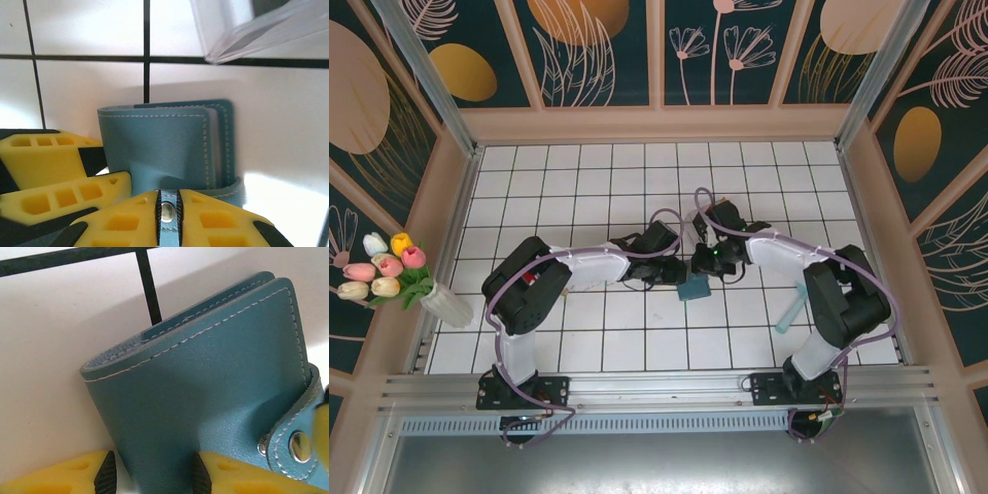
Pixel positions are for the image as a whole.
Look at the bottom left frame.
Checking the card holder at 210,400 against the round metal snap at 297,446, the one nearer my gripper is the card holder.
